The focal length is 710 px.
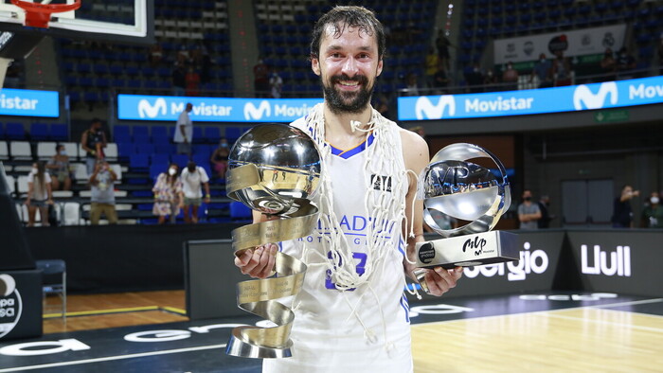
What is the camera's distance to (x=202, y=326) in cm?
779

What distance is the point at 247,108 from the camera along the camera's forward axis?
1697 centimetres

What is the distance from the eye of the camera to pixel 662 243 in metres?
9.80

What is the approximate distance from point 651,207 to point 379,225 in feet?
43.1

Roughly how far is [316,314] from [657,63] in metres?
17.3

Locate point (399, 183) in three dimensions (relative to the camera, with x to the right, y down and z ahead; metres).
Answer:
(0.21, -0.01, 2.21)

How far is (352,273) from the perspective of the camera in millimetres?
2104

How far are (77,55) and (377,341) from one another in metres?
18.7

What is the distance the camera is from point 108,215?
11258 mm

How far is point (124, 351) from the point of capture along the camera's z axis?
20.9ft

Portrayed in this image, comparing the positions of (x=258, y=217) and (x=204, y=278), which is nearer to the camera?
(x=258, y=217)

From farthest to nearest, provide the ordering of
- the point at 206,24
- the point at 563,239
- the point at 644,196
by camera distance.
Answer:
the point at 206,24 > the point at 644,196 > the point at 563,239

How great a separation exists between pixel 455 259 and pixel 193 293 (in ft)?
22.2

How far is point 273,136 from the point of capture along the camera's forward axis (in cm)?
172

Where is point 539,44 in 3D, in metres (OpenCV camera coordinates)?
(6.24, -4.25, 21.23)

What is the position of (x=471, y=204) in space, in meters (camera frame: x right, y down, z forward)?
(0.39, 0.05, 1.98)

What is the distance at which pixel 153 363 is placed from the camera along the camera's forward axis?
587cm

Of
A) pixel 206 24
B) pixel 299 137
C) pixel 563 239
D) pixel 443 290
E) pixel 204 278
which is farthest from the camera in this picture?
pixel 206 24

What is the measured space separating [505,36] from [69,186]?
14314mm

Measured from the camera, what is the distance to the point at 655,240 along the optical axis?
9.87m

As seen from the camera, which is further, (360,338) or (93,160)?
(93,160)

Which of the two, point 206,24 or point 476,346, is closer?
point 476,346

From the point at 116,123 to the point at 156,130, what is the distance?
108 centimetres
